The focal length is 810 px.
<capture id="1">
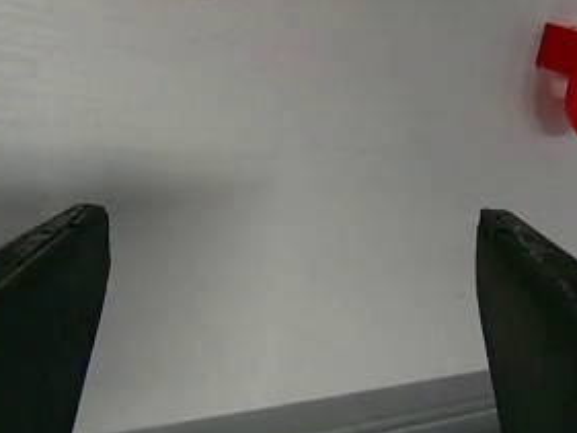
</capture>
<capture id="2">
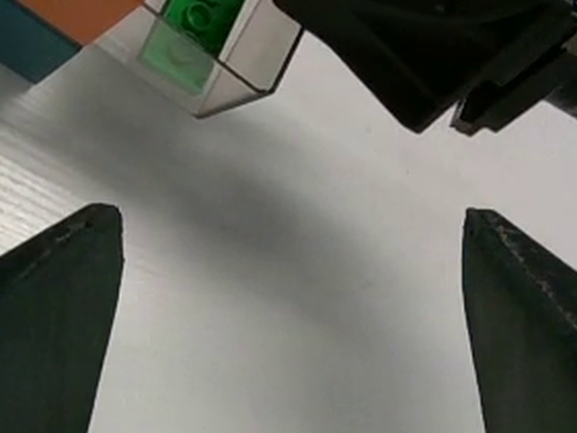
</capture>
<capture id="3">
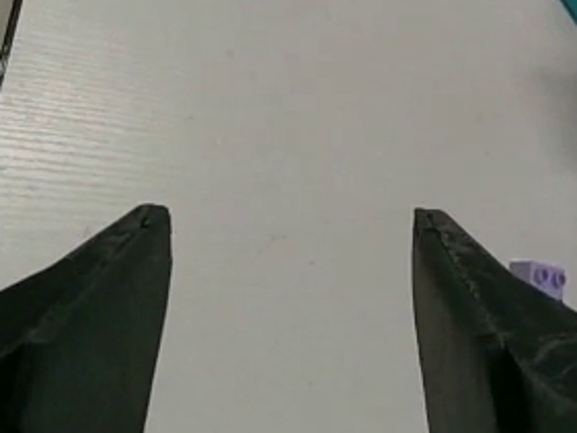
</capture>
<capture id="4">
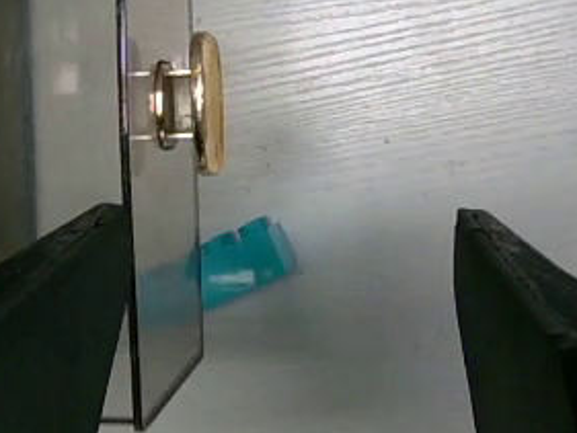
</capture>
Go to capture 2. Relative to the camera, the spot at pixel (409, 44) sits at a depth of 0.297 m.
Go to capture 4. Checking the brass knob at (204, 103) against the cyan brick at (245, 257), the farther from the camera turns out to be the cyan brick.
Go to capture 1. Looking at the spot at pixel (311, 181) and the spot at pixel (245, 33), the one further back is the spot at pixel (311, 181).
